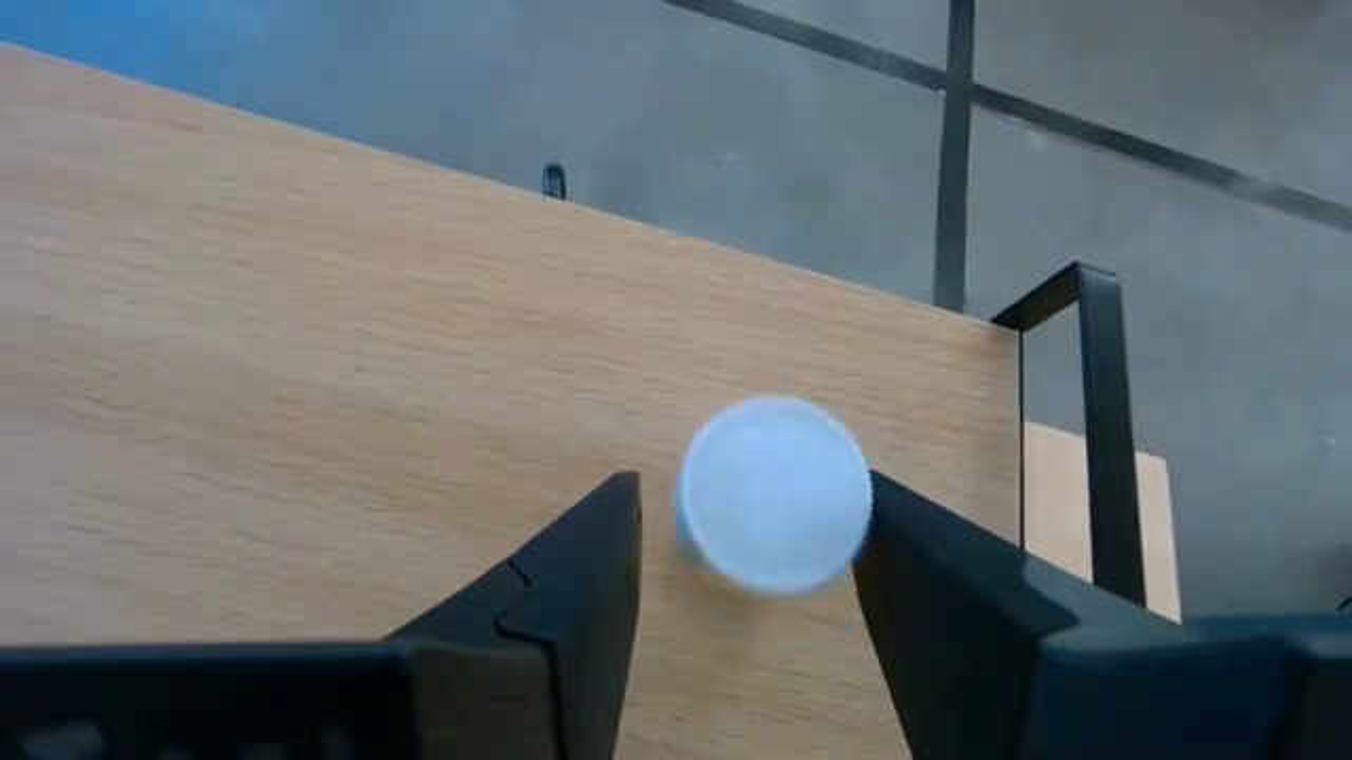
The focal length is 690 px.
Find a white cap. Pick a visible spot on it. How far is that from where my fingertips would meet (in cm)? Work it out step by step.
Where the fingertips would meet: pixel (755, 497), depth ≈ 10.9 cm
White cap: pixel (772, 486), depth ≈ 8.5 cm
Ahead = object depth − fingertip depth = 8.5 − 10.9 = -2.4 cm
Right of the fingertips ≈ 0.0 cm
Down from the fingertips ≈ -0.5 cm
Distance = √(ahead² + right² + down²) = √((-2.4)² + 0.0² + (-0.5)²) = 2.5 cm
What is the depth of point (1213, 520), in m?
1.393
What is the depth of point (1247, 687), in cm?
3.9
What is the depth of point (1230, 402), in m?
1.518
